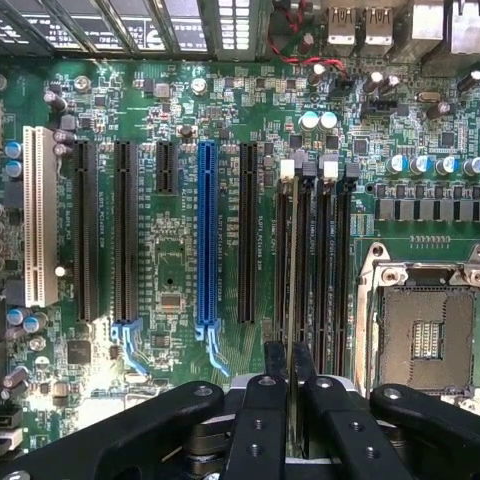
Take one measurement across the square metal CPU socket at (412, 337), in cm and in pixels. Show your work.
Real span ≈ 4.9 cm
Edge pixels: (381, 336), (471, 340)
Span in pixels = √((471 - 381)² + (340 - 336)²) = 90 px
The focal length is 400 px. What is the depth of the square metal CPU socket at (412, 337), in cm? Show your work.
Distance from the camera = focal length · real span / span in pixels = 400 · 4.9 / 90 = 21.8 cm
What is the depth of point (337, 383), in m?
0.115
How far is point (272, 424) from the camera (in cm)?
8.7
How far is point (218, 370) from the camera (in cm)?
20.3
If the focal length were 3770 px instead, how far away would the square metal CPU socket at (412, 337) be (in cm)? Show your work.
Distance from the camera = focal length · real span / span in pixels = 3770 · 4.9 / 90 = 205.3 cm
